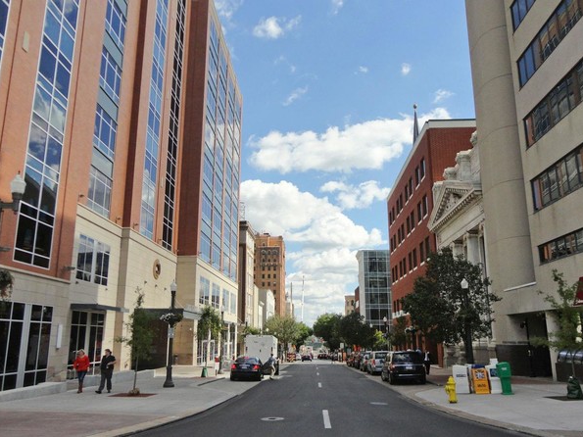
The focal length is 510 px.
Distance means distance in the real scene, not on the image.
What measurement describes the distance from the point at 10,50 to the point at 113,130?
1178 cm

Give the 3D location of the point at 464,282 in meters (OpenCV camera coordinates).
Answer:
(7.77, 2.88, 22.83)

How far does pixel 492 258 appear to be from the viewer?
31.3 meters

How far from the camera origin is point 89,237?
91.9 ft

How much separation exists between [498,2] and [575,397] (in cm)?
2504

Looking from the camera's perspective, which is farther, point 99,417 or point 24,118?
point 24,118

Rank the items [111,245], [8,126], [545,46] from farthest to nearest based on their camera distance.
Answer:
[111,245]
[545,46]
[8,126]

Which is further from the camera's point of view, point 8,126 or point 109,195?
point 109,195

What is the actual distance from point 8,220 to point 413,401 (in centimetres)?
1702

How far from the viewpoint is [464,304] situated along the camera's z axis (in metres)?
26.2

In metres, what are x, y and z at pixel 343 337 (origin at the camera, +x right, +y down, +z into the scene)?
(7.24, 16.60, 70.85)

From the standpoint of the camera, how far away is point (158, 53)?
39.4m

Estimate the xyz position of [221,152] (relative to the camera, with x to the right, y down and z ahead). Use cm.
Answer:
(-820, -780, 5971)

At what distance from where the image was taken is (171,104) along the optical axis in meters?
44.5

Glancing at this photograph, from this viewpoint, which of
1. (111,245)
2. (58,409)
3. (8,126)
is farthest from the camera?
(111,245)

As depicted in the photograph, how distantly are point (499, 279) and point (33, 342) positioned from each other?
978 inches

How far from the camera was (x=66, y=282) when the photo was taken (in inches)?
946

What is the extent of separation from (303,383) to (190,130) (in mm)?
28195

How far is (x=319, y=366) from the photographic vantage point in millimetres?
59203

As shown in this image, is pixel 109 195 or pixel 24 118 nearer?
pixel 24 118

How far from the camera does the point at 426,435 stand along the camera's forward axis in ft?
35.9

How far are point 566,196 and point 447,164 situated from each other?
21.1m

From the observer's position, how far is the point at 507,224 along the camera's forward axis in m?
29.3
